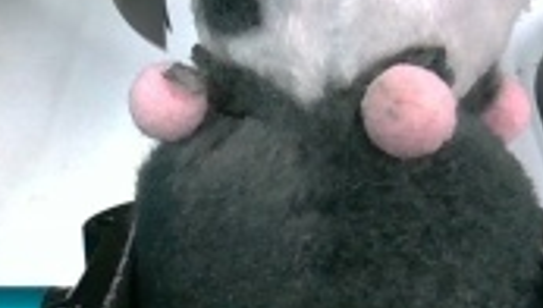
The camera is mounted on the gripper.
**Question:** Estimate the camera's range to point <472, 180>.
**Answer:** around 0.065 meters

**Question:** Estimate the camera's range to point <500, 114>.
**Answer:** around 0.082 meters

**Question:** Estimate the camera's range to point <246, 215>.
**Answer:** around 0.064 meters

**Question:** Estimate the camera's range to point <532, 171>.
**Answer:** around 0.320 meters

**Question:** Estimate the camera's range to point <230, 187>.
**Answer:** around 0.066 meters

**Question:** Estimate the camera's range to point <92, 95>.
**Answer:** around 0.336 meters

